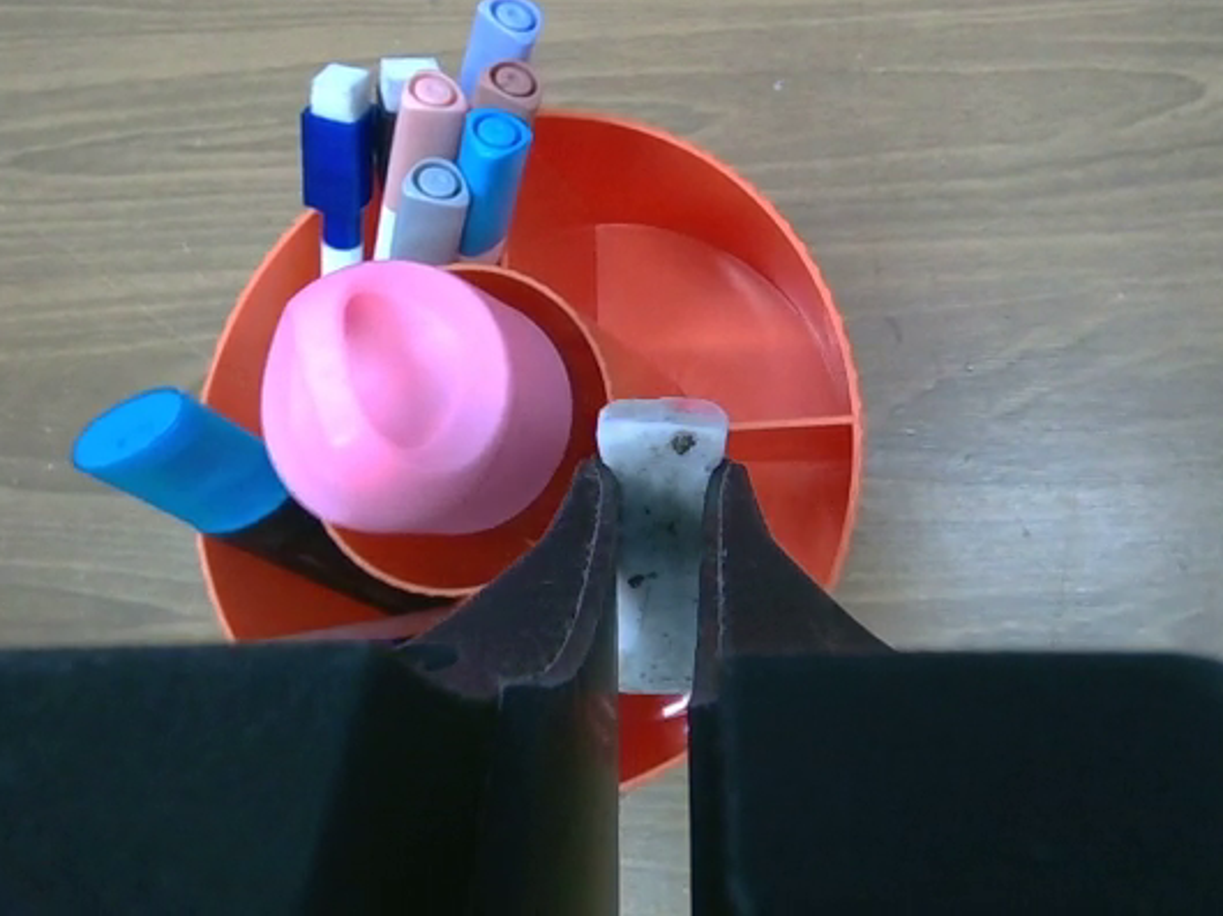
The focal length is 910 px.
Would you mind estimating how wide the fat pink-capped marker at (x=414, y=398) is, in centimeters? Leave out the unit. 4.9
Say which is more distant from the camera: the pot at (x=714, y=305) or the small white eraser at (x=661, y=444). pot
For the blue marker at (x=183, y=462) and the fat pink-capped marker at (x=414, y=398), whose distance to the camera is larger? blue marker
